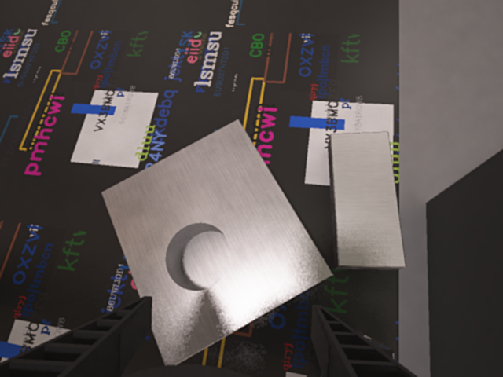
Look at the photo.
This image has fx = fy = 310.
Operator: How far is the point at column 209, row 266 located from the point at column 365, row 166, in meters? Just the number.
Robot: 0.159
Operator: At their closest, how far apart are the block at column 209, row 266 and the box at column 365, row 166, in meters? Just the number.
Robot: 0.012
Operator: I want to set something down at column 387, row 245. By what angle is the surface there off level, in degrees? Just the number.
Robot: 0
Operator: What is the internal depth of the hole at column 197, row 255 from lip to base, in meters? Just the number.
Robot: 0.033
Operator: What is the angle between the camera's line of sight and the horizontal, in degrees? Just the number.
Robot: 70
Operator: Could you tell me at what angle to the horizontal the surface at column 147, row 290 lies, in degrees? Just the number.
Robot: 0
